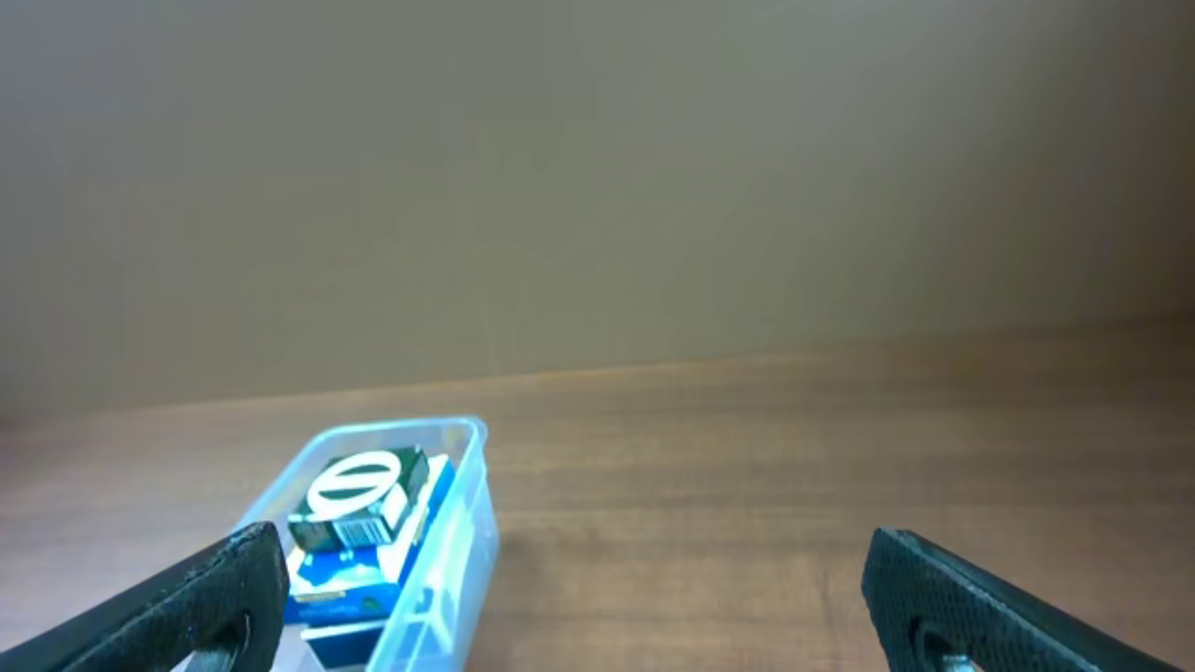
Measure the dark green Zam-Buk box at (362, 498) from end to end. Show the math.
True size ≈ 7.0 cm
Edges: (297, 507), (417, 492)
Apparent size = √((417 − 297)² + (507 − 492)²) = 121 px
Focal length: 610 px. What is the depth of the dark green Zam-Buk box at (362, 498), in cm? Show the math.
Distance from the camera = focal length × true size / apparent size = 610 × 7.0 / 121 = 35.3 cm
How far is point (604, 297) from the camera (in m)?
0.632
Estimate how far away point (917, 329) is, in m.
0.611
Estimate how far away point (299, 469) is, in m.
0.407
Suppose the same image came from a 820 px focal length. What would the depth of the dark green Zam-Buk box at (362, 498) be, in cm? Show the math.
Distance from the camera = focal length × true size / apparent size = 820 × 7.0 / 121 = 47.4 cm
